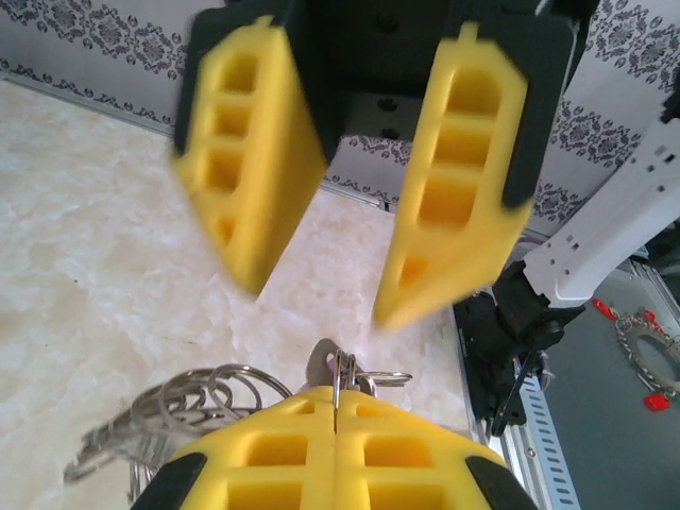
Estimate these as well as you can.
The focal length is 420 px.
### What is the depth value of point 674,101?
Around 0.315 m.

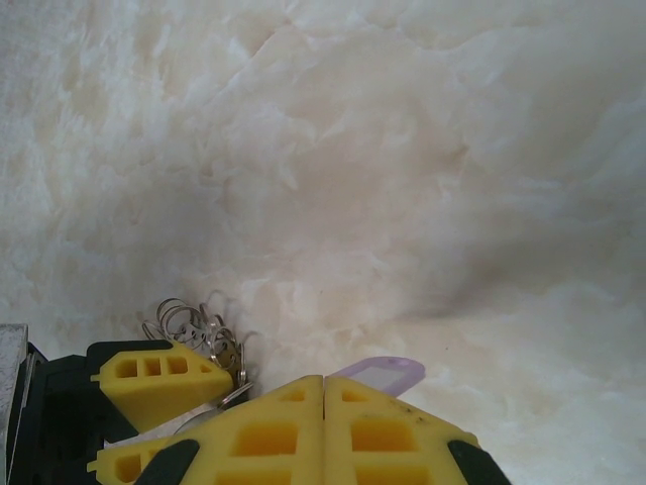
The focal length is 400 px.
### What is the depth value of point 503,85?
Around 0.151 m.

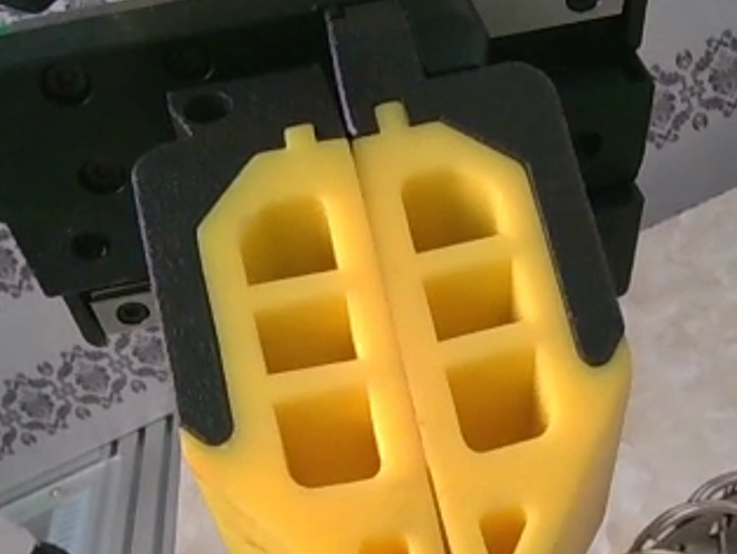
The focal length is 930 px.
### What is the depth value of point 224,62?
Around 0.125 m.

